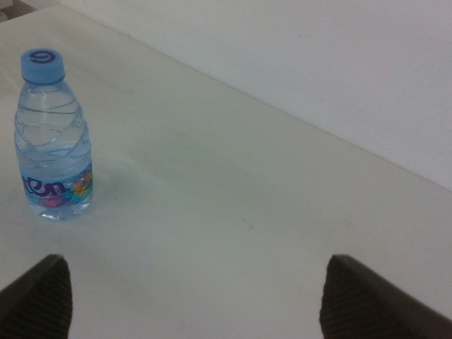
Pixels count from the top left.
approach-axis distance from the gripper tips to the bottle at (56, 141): 24.2 cm
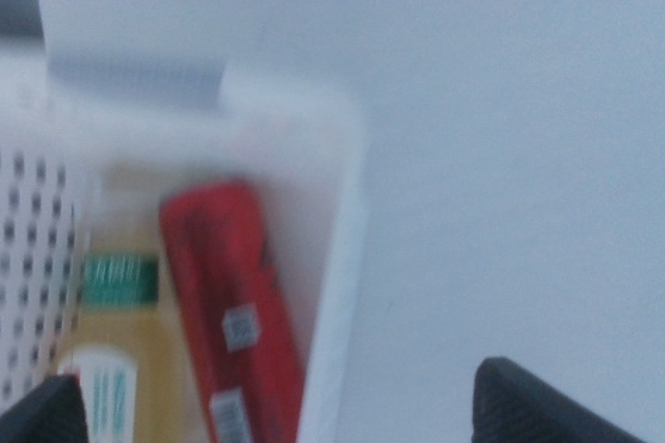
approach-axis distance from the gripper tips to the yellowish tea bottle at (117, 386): 17.9 cm
